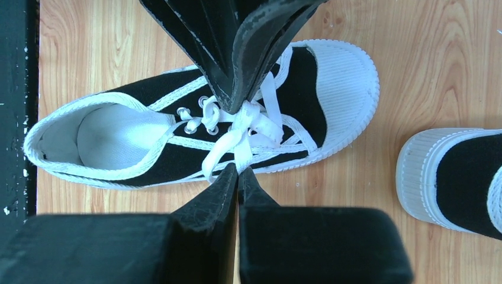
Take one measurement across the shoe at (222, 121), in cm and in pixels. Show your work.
Actual size ≈ 22.7 cm
Endpoints: (35, 164), (379, 85)
Size in the image = √((379 - 35)² + (164 - 85)²) = 353 px
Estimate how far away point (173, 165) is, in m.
0.169
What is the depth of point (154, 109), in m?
0.159
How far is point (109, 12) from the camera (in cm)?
23.5
